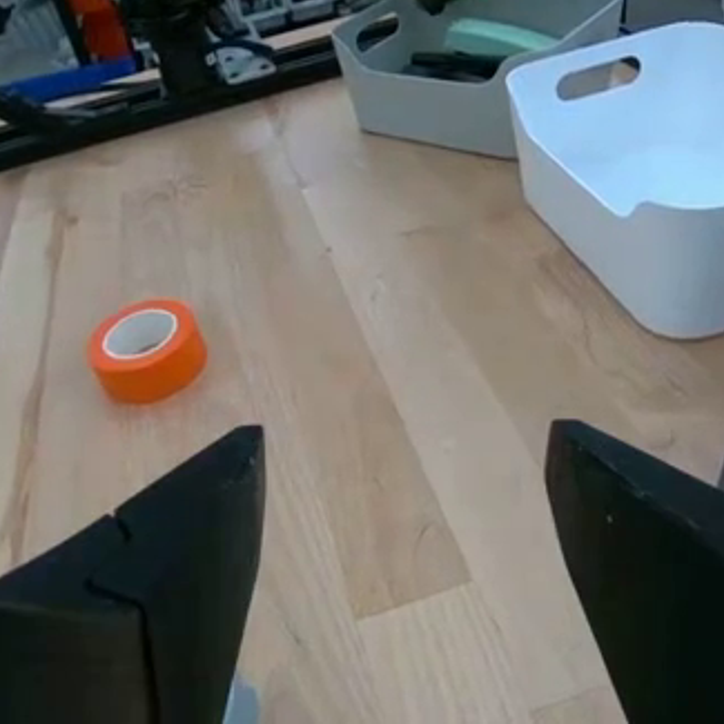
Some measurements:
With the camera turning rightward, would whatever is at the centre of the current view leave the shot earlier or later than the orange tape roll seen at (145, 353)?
later
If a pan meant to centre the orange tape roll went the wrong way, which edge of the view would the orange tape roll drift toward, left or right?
left
